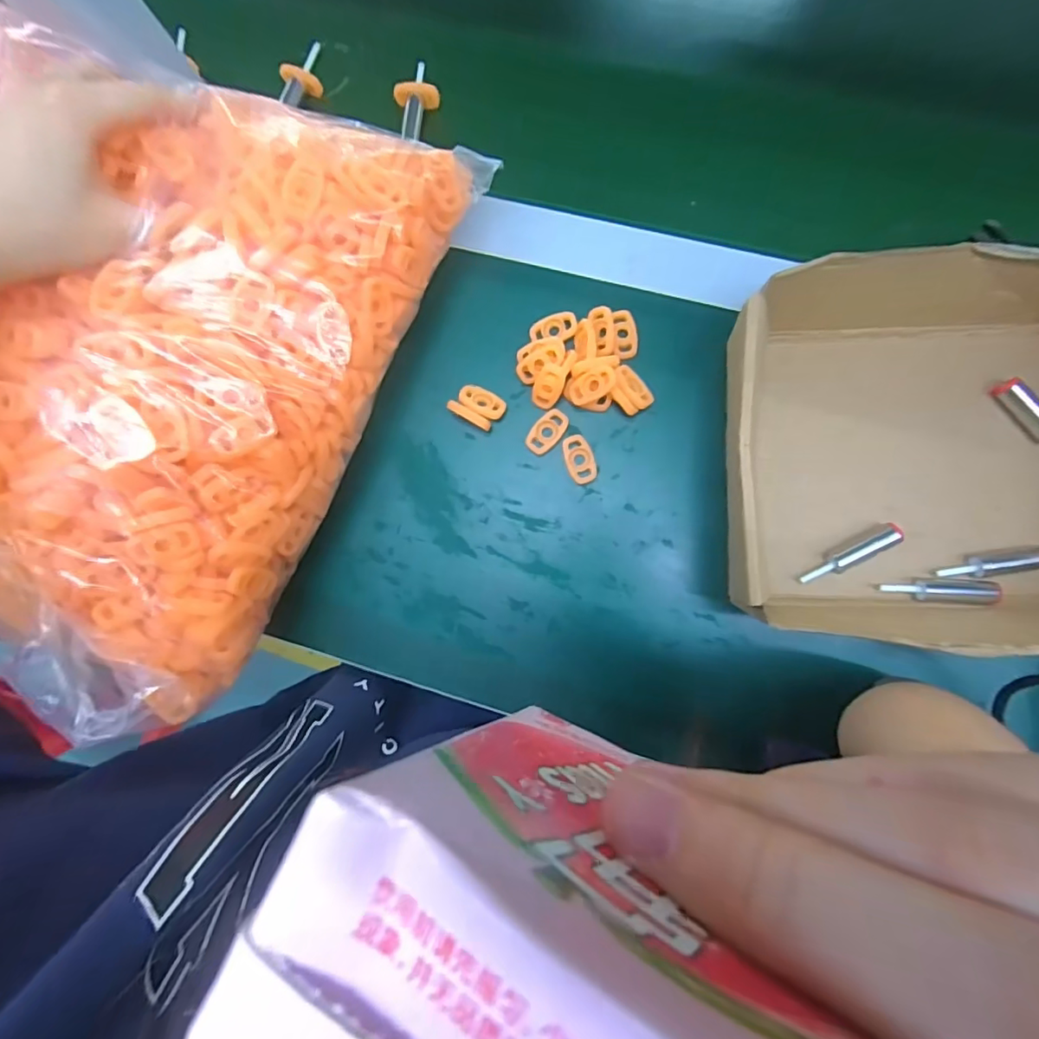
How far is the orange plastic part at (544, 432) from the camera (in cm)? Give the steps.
Opposite edges: (563, 413), (530, 451)
Physical size: about 3.4 cm
Size in the image = sqrt((563 - 530)^2 + (451 - 413)^2) = 50 px
Focal length: about 530 px
Distance from the camera = focal length * physical size / size in the image = 530 * 3.4 / 50 = 36.0 cm
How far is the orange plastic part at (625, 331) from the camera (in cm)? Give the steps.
Opposite edges: (623, 309), (627, 360)
Physical size: about 3.4 cm
Size in the image = sqrt((627 - 623)^2 + (360 - 309)^2) = 51 px
Distance from the camera = focal length * physical size / size in the image = 530 * 3.4 / 51 = 35.3 cm
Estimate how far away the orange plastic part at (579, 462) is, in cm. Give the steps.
Opposite edges: (572, 434), (587, 484)
Physical size: about 3.5 cm
Size in the image = sqrt((587 - 572)^2 + (484 - 434)^2) = 52 px
Distance from the camera = focal length * physical size / size in the image = 530 * 3.5 / 52 = 35.7 cm
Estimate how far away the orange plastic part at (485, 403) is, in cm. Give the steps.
Opposite edges: (460, 389), (504, 414)
Physical size: about 3.4 cm
Size in the image = sqrt((504 - 460)^2 + (414 - 389)^2) = 51 px
Distance from the camera = focal length * physical size / size in the image = 530 * 3.4 / 51 = 35.3 cm
